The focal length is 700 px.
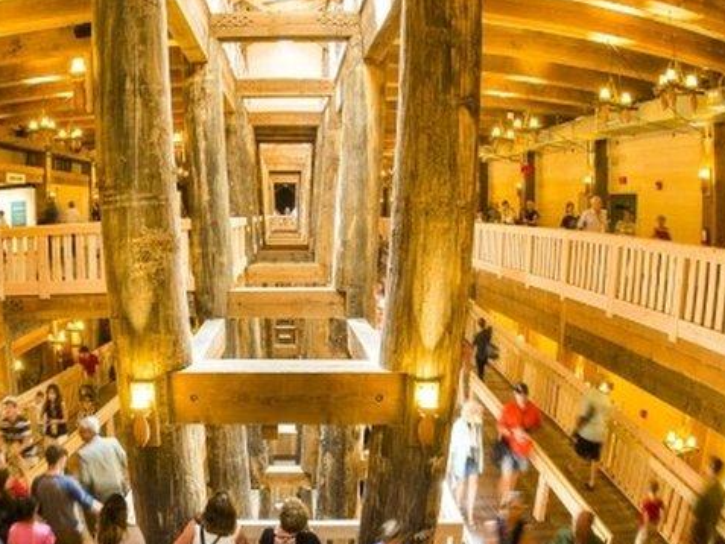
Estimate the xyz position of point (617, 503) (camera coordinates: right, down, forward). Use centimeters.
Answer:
(308, 286, 895)

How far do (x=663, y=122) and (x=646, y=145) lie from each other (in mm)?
2842

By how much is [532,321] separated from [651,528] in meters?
6.42

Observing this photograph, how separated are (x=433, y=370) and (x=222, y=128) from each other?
17.2ft

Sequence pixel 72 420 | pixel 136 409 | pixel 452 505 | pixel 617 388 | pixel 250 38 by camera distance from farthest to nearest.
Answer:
pixel 617 388 → pixel 72 420 → pixel 250 38 → pixel 452 505 → pixel 136 409

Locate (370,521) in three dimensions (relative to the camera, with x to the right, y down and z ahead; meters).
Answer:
(0.05, 2.20, 6.11)

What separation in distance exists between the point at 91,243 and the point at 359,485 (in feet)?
19.3

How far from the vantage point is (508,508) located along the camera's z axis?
5694 mm

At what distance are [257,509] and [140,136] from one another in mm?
8304

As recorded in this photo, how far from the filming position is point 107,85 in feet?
18.2

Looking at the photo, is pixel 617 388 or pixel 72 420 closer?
pixel 72 420

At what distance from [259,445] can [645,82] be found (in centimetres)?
1112

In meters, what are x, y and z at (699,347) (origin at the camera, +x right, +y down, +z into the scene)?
(3.91, 0.91, 8.83)

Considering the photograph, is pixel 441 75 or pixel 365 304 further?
pixel 365 304

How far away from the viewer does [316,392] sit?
18.6ft

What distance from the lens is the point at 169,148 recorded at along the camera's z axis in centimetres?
583

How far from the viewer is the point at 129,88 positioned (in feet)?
18.2

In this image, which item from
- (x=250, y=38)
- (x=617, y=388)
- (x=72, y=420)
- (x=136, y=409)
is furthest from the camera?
(x=617, y=388)

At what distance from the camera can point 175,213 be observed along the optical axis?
592 cm

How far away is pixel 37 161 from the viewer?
70.6ft

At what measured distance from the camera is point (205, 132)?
9.30 meters

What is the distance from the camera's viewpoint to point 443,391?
577cm

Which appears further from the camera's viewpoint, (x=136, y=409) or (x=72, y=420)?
(x=72, y=420)
